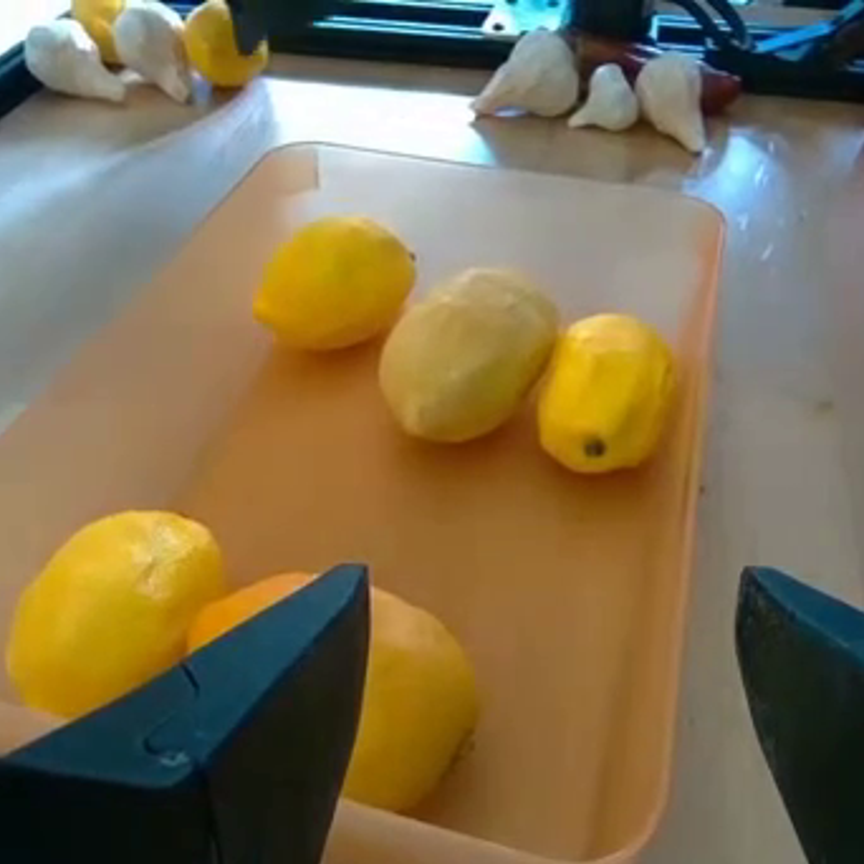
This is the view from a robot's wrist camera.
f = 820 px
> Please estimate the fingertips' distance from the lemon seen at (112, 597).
13.8 centimeters
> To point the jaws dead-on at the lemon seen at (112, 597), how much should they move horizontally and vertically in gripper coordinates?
10.2 centimeters to the left, 4.5 centimeters down
